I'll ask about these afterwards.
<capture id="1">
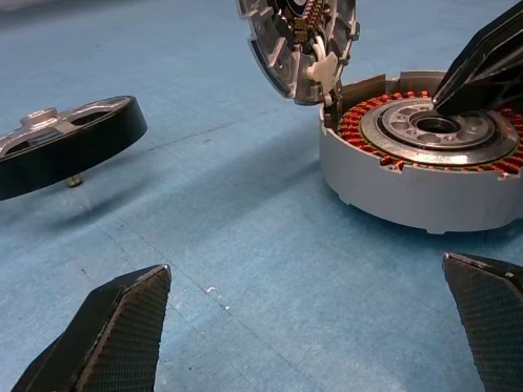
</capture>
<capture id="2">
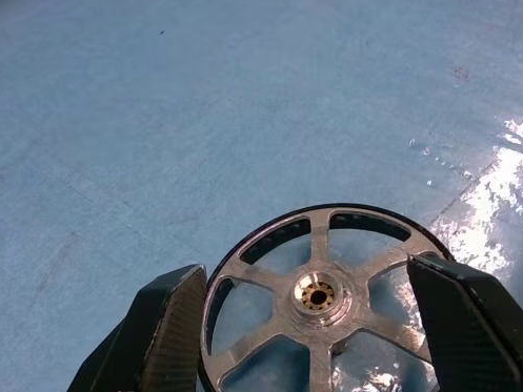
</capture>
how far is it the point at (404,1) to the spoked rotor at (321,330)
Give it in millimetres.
255
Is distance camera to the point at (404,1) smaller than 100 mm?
no
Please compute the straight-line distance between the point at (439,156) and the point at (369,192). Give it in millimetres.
43
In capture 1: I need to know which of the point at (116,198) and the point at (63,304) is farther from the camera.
point at (116,198)
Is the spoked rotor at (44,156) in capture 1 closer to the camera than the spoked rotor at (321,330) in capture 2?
no
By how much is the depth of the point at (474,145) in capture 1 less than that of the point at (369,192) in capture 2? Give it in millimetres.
41
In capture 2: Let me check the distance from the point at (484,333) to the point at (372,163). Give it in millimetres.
140
